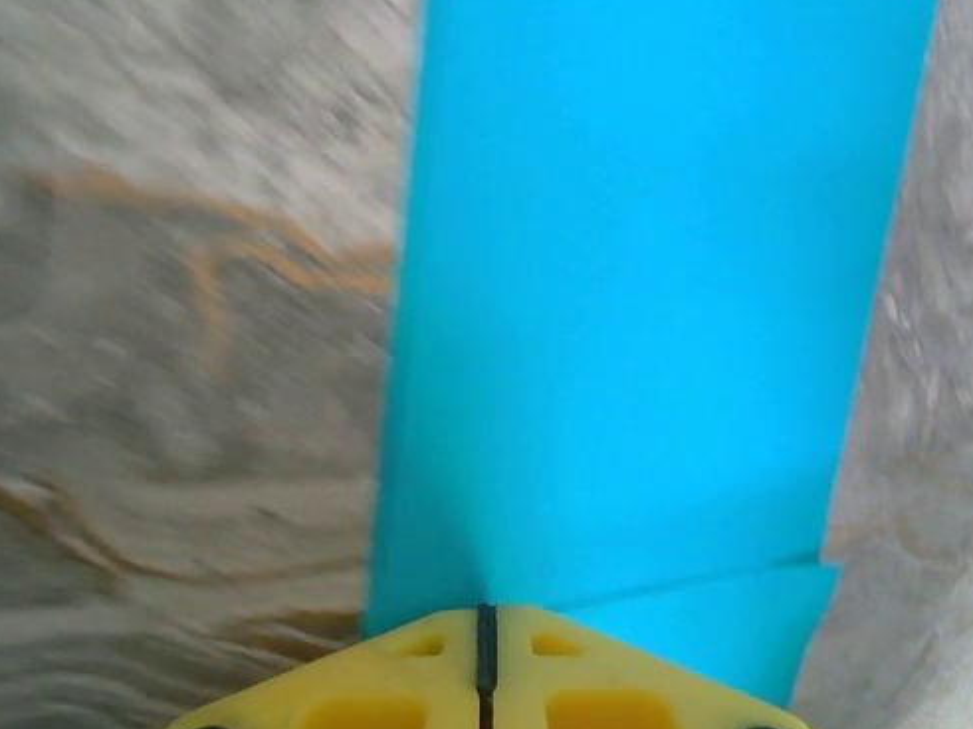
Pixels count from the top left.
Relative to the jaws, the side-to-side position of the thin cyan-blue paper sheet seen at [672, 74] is 2.3 centimetres right.
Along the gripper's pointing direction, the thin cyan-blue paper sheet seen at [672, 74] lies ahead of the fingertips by 3.5 centimetres.
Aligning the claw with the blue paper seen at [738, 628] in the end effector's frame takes 4.3 centimetres right and 2.6 centimetres down.
